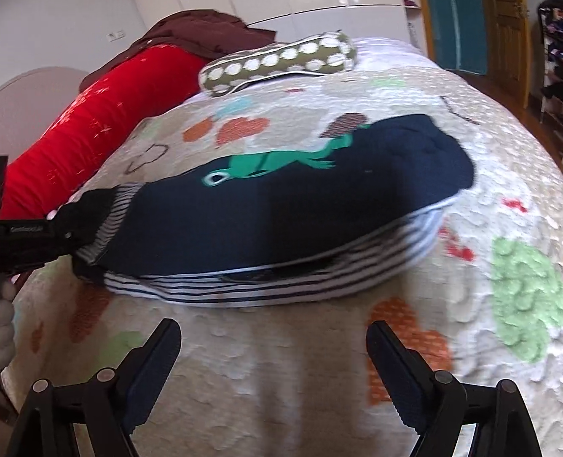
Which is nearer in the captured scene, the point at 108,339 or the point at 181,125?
the point at 108,339

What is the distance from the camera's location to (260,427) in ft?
0.314

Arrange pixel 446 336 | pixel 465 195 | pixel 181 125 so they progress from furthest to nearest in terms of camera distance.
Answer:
pixel 181 125 → pixel 465 195 → pixel 446 336

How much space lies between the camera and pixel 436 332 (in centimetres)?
10.8

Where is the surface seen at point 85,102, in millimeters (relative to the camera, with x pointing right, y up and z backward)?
(-465, 319, -434)

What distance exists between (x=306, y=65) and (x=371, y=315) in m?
0.500

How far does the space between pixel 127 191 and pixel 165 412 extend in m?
0.237

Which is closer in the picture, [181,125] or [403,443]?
[403,443]

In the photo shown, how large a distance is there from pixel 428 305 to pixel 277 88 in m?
0.424

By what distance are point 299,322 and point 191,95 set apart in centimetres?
84.8

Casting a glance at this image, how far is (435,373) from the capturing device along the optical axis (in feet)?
0.213

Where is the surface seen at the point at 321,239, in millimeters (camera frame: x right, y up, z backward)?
(24, -6, -150)

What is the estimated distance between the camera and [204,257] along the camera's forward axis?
0.535 ft

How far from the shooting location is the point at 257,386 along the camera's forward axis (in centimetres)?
11.3

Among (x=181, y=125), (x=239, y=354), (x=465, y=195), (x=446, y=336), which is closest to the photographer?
(x=446, y=336)

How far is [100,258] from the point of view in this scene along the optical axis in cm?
19.3

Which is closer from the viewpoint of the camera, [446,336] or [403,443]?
[403,443]

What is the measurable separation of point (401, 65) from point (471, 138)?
34.8 centimetres

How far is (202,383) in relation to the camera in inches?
4.61

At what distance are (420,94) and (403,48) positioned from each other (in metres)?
0.571

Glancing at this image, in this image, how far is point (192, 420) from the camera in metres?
0.100

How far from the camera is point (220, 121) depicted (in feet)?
1.165

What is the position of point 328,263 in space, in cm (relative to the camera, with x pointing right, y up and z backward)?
(2.7, -2.0, -14.5)
